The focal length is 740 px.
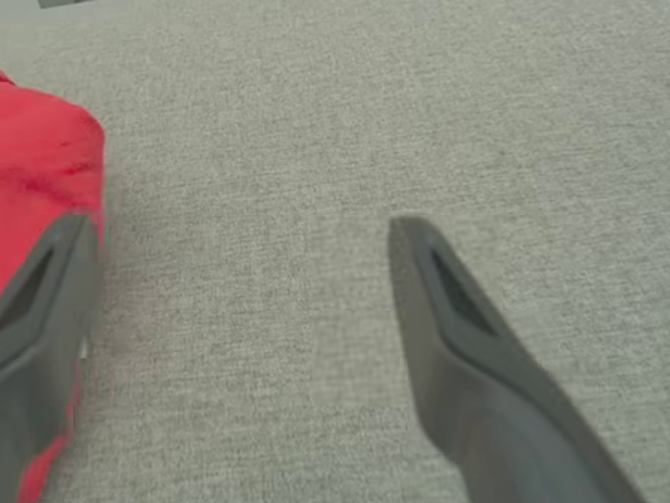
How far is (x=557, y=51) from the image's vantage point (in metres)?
0.308

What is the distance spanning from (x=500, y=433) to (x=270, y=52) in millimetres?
272

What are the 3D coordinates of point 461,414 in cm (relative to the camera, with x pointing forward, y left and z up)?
(8.7, -1.4, -1.8)

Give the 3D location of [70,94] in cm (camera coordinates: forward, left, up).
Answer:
(31.1, 11.7, 6.9)

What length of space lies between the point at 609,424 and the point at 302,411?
0.238 feet

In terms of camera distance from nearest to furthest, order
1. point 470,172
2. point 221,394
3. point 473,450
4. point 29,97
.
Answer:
point 473,450, point 221,394, point 29,97, point 470,172

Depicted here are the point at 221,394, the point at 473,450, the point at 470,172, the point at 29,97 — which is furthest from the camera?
the point at 470,172

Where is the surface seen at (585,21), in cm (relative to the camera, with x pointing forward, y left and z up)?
(32.6, -10.6, 9.8)

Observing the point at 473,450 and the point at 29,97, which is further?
the point at 29,97

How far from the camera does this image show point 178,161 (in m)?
0.270

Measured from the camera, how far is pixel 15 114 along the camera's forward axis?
218mm

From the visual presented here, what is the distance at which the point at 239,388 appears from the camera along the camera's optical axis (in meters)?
0.200

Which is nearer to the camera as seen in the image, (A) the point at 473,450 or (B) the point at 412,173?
(A) the point at 473,450

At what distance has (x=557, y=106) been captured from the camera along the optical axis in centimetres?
28.1

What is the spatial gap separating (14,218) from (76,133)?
3.3 cm

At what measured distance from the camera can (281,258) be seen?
0.759ft

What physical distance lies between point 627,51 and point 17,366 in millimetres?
286

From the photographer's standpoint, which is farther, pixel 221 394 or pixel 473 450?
pixel 221 394

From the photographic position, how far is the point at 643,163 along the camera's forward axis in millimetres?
256

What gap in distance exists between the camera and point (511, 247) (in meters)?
0.231

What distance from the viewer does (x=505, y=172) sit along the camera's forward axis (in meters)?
0.256

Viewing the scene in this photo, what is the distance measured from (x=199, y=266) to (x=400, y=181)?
7.4 cm

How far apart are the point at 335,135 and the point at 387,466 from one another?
13.1 cm
